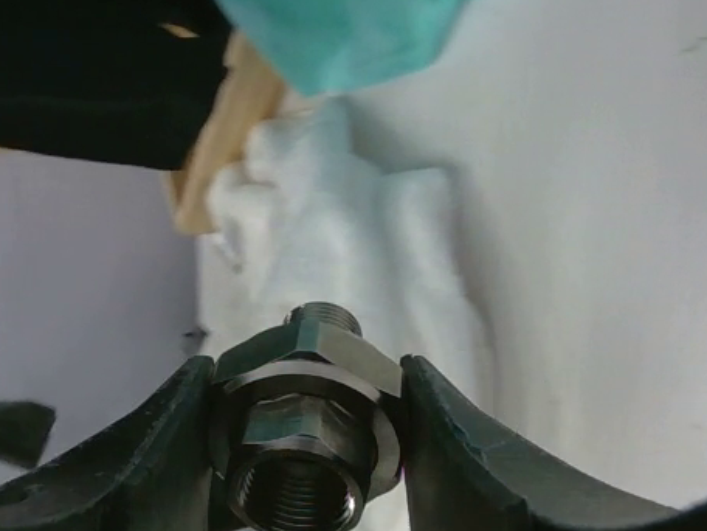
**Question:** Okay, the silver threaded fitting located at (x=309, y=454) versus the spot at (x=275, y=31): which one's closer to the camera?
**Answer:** The silver threaded fitting located at (x=309, y=454).

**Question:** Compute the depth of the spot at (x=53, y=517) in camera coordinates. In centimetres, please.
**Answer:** 5.8 centimetres.

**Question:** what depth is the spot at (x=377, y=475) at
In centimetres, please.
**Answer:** 13.0 centimetres.

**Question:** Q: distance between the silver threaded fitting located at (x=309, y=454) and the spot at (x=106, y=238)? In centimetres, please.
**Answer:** 76.0 centimetres.

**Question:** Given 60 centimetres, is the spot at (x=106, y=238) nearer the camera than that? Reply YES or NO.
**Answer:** NO.

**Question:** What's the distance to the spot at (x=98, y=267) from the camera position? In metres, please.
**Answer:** 0.813 metres.

